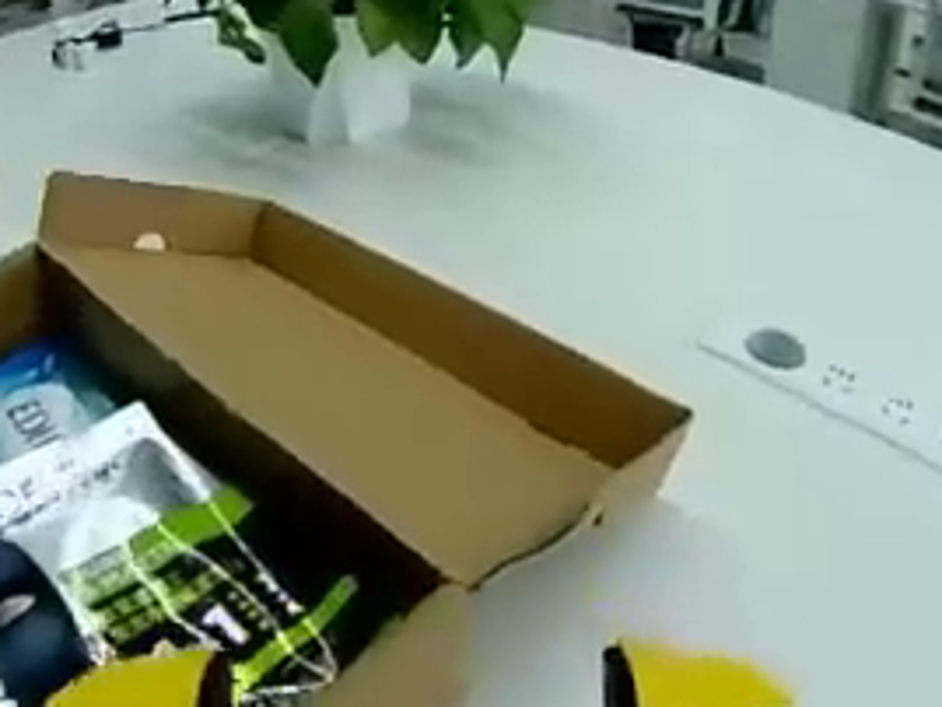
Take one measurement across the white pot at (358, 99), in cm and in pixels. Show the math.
Actual size ≈ 13.6 cm
Edges: (270, 92), (409, 75)
Apparent size = √((409 - 270)² + (92 - 75)²) = 140 px
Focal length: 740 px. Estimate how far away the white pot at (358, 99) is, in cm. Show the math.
Depth = focal length · actual size / apparent size = 740 · 13.6 / 140 = 71.9 cm
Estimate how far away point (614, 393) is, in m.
0.321
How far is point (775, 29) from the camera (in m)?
2.604
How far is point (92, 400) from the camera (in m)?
0.327
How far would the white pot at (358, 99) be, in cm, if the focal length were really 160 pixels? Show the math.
Depth = focal length · actual size / apparent size = 160 · 13.6 / 140 = 15.5 cm
